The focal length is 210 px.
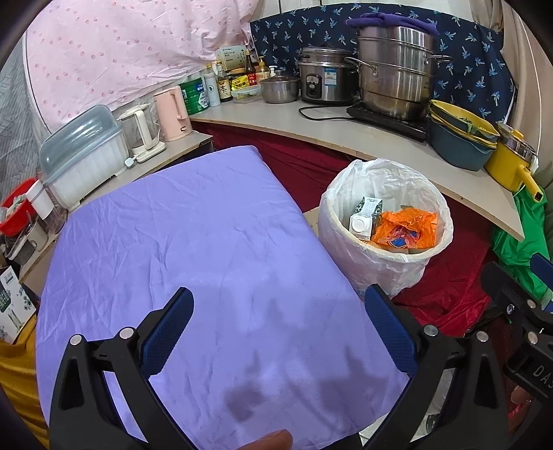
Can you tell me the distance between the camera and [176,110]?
748 mm

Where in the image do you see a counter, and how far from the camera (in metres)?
(346, 135), 0.534 metres

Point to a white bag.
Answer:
(346, 222)

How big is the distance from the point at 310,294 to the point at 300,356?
0.284 feet

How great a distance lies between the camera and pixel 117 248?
350mm

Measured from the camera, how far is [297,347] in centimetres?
22.3

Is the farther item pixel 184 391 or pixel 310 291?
pixel 310 291

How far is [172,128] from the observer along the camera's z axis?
2.605 ft

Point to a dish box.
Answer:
[80, 152]

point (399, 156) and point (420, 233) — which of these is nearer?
point (420, 233)

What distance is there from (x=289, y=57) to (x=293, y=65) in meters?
0.061

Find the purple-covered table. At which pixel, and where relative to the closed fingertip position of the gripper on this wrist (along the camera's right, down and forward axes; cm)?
(194,249), offset (-14.1, 0.8, 20.8)

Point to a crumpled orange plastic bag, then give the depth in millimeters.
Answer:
(404,230), 352 millimeters

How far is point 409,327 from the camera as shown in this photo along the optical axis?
67mm

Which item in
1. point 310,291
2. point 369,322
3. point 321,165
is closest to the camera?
point 369,322

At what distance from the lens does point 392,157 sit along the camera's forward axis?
1.442 feet

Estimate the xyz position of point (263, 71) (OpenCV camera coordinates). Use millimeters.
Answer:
(-78, -864, 971)

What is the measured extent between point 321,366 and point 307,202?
69.3 cm

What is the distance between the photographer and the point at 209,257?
0.326 metres

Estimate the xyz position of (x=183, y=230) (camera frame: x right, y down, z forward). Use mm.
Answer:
(-176, 12, 372)

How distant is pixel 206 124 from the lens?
847 mm

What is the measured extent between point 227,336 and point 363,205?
372 millimetres
